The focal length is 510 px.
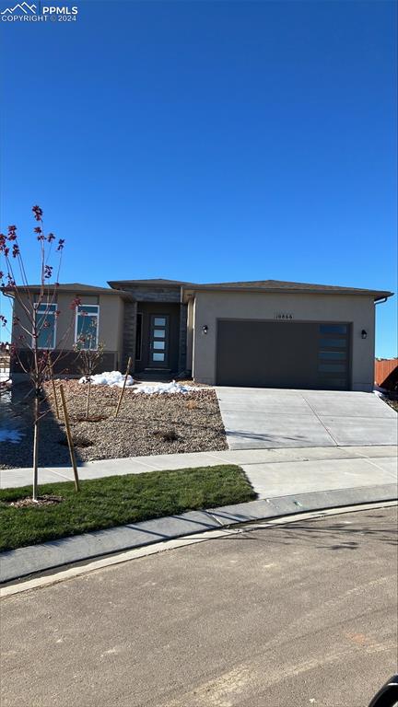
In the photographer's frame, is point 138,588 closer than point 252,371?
Yes

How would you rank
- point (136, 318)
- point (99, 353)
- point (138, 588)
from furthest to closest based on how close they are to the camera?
point (136, 318)
point (99, 353)
point (138, 588)

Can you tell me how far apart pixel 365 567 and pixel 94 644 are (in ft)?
8.75

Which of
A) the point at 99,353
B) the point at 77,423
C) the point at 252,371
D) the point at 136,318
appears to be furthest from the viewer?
the point at 136,318

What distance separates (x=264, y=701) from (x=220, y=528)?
10.0 ft

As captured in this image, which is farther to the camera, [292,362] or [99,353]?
[292,362]

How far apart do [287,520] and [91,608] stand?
3.11 m

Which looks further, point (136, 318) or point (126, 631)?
point (136, 318)

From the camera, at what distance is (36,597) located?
4.01 m

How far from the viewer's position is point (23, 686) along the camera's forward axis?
290 centimetres

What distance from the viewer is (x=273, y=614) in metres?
3.83

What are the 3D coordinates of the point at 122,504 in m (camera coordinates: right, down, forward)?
(-0.92, 1.81, 6.15)

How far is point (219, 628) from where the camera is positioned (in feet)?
11.8

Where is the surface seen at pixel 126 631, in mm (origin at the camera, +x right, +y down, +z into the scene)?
(-497, 1909, 3533)

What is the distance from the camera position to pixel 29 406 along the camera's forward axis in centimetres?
1249

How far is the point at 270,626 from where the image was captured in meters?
3.64

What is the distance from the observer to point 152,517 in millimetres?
5949

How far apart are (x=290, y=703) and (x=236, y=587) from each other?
1.52m

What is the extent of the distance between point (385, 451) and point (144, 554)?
24.0ft

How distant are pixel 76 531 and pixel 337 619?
8.98 feet

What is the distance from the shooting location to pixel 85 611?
3.79 meters

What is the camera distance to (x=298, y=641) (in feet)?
11.3

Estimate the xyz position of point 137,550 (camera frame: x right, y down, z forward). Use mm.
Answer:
(-614, 1972, 5152)
